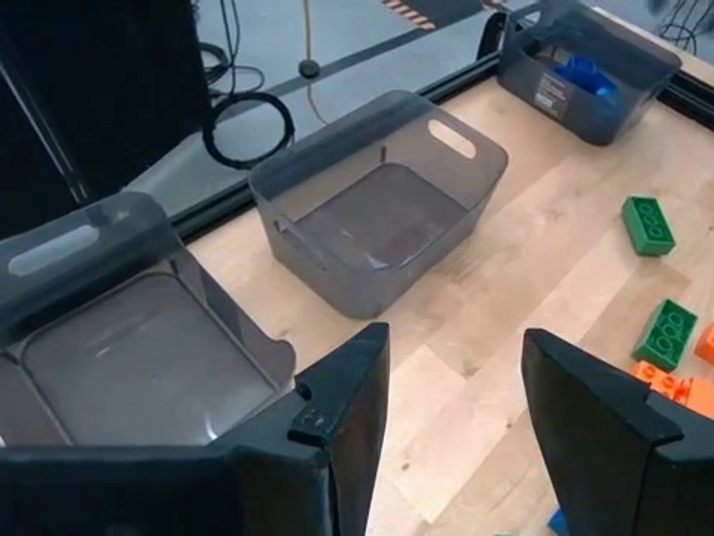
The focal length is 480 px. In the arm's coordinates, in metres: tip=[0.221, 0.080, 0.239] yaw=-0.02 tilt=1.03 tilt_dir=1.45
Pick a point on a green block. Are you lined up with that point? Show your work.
Green block: at (650, 233)
Spot straight below the gripper: below the picture
Error right in the picture ≈ 0.266 m
Error up in the picture ≈ 0.279 m
Picture right, in the arm's axes = (cos(yaw), sin(yaw)) = (cos(-0.02), sin(-0.02)) = (1.000, -0.020)
Picture up, in the arm's axes = (-sin(yaw), cos(yaw)) = (0.020, 1.000)
Move = error right × picture right + error up × picture up = 0.266 × (1.000, -0.020) + 0.279 × (0.020, 1.000) = (0.272, 0.274) m
Goal = tip + move = (0.221, 0.080) + (0.272, 0.274) = (0.493, 0.354) m
Length of the move = √(0.272² + 0.274²) = 0.386 m
Lined up (within 0.02 m)? 0.386 ≥ 0.02, so no
